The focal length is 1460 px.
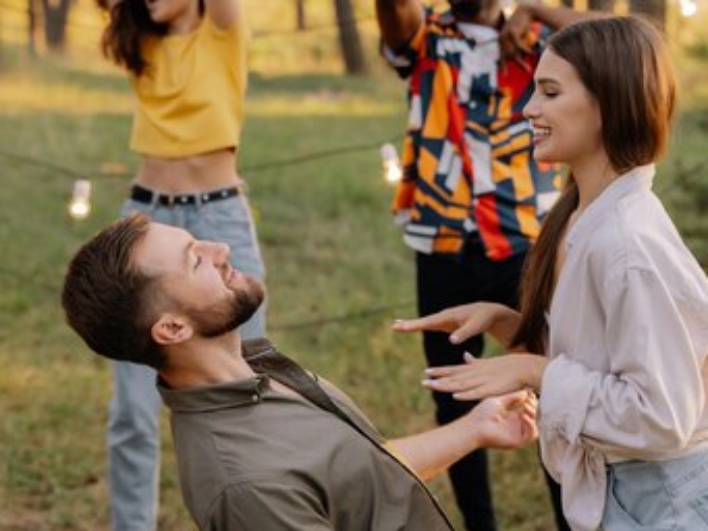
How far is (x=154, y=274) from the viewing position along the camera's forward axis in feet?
7.76

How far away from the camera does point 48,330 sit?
23.4 ft

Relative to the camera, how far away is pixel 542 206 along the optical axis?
4036 mm

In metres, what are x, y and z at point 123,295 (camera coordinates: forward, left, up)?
(2.36, 0.37, -0.05)

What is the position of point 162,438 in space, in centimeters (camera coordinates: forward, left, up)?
(557, 73, -66)

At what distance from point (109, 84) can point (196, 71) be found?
37.3 feet

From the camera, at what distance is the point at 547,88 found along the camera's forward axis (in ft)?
7.78

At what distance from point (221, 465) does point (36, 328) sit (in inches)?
201

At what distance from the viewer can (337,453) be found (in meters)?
2.33

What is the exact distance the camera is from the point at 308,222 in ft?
30.7

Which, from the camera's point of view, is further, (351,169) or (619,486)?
(351,169)

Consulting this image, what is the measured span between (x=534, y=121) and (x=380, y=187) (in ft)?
26.0

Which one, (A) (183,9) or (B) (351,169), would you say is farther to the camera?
(B) (351,169)

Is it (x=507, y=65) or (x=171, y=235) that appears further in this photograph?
(x=507, y=65)

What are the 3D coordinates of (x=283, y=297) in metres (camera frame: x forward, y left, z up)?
(7.72, 0.37, -0.17)

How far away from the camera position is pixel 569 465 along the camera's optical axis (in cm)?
239

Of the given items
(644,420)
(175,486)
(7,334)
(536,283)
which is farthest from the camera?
(7,334)

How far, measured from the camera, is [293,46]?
22123 millimetres

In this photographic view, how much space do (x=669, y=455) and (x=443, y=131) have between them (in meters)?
1.90

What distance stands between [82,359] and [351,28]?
36.6 feet

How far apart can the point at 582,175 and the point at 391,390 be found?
12.3 ft

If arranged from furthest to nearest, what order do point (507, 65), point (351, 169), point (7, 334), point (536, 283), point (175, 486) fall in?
point (351, 169) → point (7, 334) → point (175, 486) → point (507, 65) → point (536, 283)

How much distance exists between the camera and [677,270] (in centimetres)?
222
